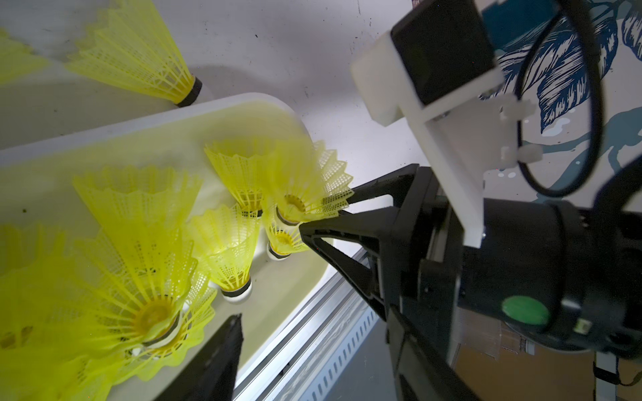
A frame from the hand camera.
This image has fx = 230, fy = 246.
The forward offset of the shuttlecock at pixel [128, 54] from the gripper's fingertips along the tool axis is 8.6 cm.
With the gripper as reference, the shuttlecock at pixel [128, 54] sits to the left.
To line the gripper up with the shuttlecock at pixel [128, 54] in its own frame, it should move 10.8 cm left and 9.8 cm up.
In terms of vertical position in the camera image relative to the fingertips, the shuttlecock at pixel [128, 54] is further up.
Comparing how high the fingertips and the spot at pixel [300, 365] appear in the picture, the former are higher.
